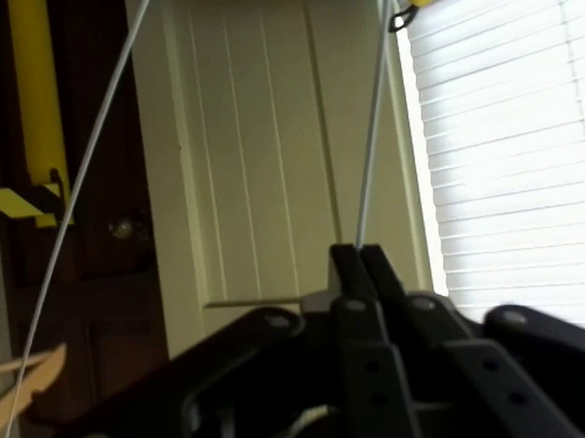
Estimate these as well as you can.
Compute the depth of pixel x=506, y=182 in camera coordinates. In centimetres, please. 67.1 cm
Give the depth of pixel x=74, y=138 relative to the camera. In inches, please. 53.3 in
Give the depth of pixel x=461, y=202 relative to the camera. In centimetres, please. 71.0 cm
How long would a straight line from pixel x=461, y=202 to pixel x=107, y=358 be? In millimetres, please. 1007 mm
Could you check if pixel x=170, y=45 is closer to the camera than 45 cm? No
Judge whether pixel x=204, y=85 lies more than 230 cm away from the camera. No
